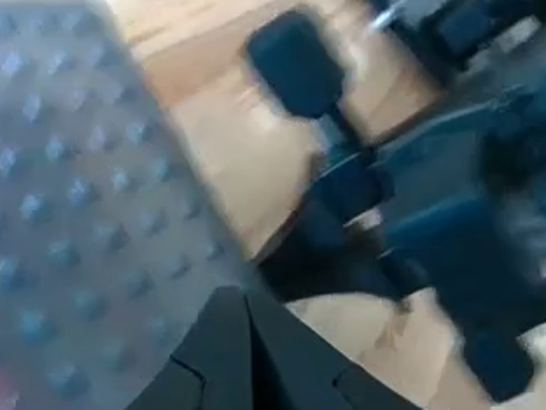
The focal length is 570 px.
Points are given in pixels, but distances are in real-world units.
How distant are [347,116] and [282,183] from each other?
129 mm

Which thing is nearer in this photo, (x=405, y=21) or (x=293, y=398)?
(x=293, y=398)

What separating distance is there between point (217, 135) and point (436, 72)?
319 mm

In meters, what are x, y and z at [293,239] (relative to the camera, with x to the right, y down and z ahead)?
(0.008, 0.015, 0.253)

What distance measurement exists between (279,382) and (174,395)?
1.5cm

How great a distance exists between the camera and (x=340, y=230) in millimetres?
247

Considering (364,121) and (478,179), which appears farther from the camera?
(364,121)

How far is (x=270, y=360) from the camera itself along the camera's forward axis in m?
0.078

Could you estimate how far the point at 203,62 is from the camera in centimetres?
37.7

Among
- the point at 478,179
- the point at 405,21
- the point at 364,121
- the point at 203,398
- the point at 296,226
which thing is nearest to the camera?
the point at 203,398

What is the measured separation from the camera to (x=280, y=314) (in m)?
0.093

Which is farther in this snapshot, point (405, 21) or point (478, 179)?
point (405, 21)

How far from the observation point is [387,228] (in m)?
0.198

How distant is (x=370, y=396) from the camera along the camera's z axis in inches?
2.64

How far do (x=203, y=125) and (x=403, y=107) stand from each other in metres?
0.247

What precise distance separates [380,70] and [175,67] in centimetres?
24.6

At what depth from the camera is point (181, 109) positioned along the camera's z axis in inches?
13.39

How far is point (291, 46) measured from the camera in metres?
0.222

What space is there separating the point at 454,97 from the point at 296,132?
0.586 ft

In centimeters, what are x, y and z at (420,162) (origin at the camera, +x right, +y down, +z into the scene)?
(5.4, -1.6, 21.8)

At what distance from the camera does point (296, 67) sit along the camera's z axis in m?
0.225

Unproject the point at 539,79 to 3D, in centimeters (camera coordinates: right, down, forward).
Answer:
(8.8, -4.1, 20.2)

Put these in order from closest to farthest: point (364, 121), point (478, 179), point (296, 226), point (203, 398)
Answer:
point (203, 398)
point (478, 179)
point (296, 226)
point (364, 121)
